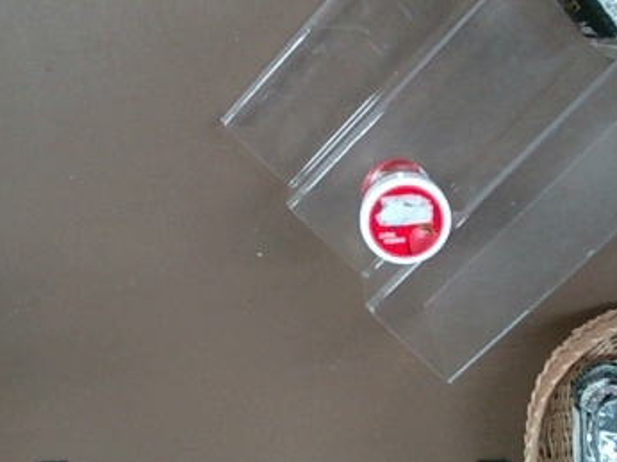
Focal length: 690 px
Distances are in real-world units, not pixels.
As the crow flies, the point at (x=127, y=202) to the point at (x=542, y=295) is 35.1 centimetres.
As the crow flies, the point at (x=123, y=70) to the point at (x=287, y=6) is 14.5 centimetres.
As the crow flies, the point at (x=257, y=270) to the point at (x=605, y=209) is 29.6 centimetres.
